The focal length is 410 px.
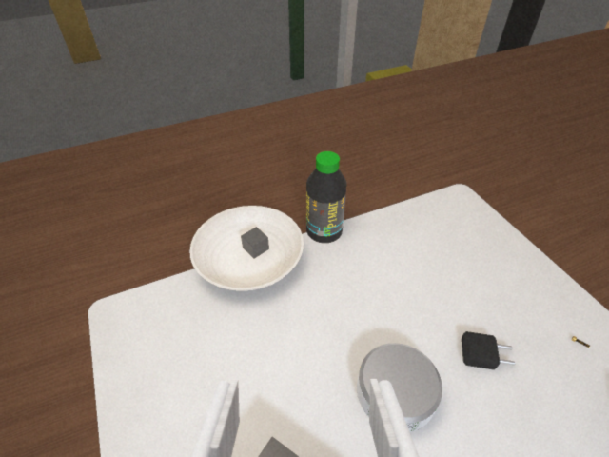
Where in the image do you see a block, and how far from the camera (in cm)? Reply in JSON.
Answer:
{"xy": [255, 242], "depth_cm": 55.7}

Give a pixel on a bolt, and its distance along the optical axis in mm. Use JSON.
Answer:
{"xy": [580, 342], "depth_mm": 482}

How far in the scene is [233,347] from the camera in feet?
1.586

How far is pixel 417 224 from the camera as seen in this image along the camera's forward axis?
62.6cm

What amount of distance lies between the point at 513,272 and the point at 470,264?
0.185 feet

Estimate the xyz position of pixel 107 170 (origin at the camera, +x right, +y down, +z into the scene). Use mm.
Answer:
(-347, -101, 719)

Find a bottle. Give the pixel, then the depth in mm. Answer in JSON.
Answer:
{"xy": [325, 199], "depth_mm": 537}

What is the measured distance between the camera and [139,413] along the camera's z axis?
430 mm

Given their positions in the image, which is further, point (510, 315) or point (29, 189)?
point (29, 189)

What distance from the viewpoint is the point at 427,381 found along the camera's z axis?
41.8 cm

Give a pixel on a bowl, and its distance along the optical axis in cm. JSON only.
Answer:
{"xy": [228, 252], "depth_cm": 58.1}

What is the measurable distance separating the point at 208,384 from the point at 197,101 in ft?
8.093

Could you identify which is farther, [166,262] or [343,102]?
[343,102]

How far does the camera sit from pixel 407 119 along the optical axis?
0.836m

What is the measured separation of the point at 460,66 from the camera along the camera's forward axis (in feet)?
3.310

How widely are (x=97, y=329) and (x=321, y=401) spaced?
284 mm

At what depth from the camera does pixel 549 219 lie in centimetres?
63.3

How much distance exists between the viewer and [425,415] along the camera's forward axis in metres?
0.396

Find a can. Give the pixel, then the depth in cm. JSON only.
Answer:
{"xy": [405, 381], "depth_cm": 41.8}

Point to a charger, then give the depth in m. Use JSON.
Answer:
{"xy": [482, 350], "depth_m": 0.458}

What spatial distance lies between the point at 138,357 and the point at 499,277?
0.470 metres

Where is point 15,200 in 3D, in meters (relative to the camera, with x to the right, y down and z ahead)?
(-0.469, -0.046, 0.665)

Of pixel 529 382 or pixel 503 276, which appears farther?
pixel 503 276
